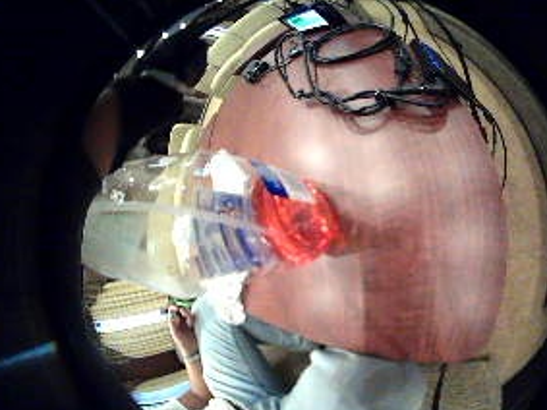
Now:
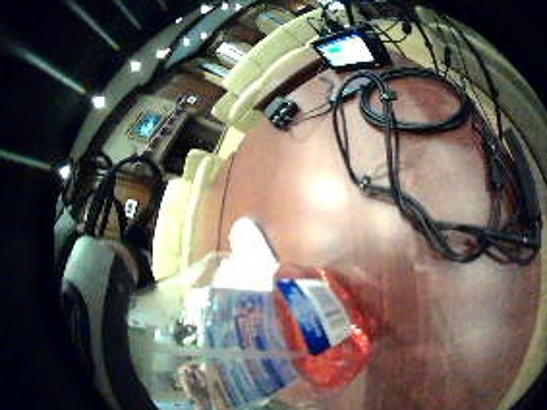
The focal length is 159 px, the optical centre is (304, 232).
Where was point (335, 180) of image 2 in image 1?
[287, 105]
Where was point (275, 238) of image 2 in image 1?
[245, 158]
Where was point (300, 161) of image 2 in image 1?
[265, 100]
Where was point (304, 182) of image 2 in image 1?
[266, 113]
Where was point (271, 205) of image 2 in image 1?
[244, 137]
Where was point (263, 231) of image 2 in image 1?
[238, 156]
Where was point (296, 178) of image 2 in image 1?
[261, 112]
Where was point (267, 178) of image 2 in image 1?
[242, 120]
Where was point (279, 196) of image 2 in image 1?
[249, 128]
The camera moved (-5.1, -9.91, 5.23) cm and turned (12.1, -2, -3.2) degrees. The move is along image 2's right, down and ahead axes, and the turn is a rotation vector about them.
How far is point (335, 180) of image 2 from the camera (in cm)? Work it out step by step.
Same point in image 1: (287, 105)
Lens distortion: too large to triangulate
Depth by eye ~ 19.6 cm
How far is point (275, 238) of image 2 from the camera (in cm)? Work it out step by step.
Same point in image 1: (245, 158)
Lens distortion: too large to triangulate
Depth by eye ~ 24.8 cm
